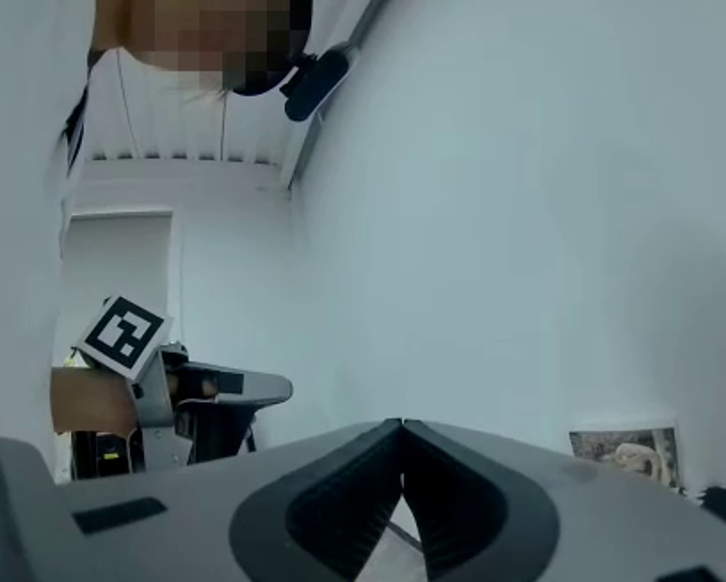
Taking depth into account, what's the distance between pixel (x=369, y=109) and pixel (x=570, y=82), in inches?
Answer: 41 inches
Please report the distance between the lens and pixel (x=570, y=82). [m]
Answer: 0.41 meters
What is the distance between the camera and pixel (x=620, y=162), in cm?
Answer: 35 centimeters
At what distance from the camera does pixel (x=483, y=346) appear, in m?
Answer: 0.69 meters
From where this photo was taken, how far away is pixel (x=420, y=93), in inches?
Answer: 35 inches
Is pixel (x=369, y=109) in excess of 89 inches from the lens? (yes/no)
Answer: no
